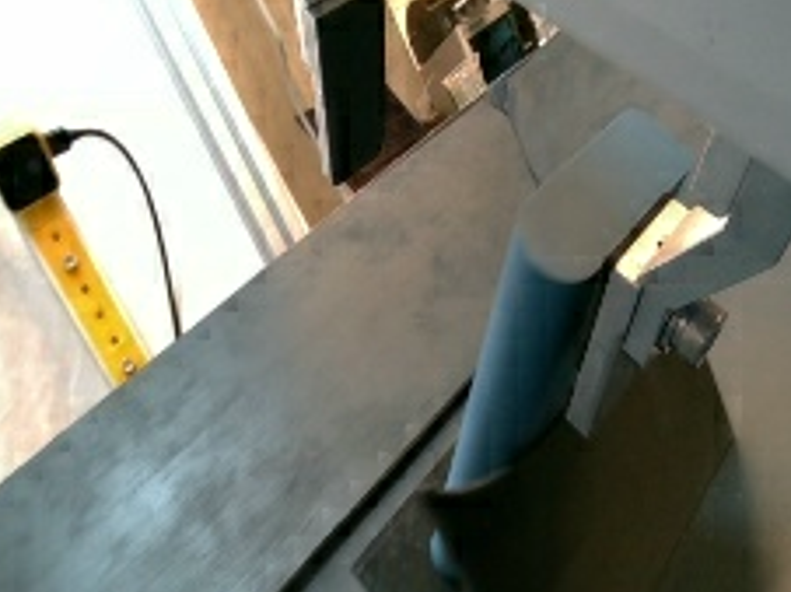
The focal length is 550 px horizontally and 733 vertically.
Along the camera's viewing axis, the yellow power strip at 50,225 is 461 millimeters out.
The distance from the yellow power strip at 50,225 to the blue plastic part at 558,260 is 497 millimeters.
